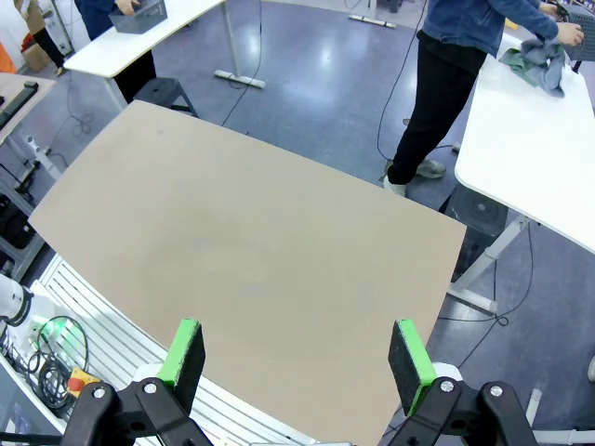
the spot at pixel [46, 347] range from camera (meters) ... 0.766
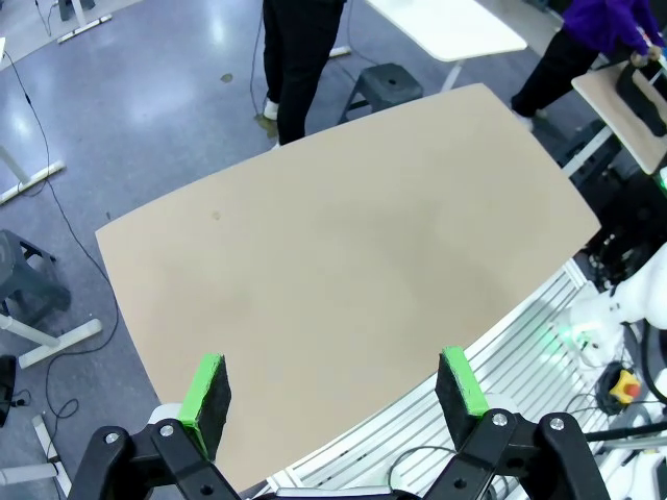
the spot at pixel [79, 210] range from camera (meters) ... 1.648
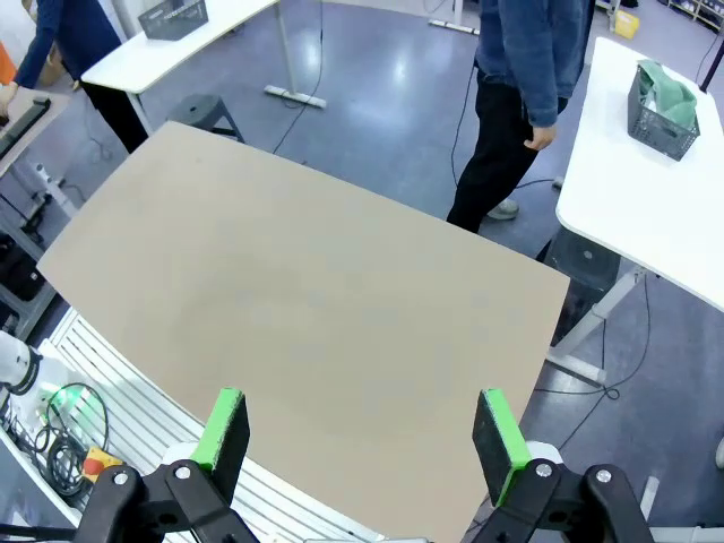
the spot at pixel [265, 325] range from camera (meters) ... 0.761
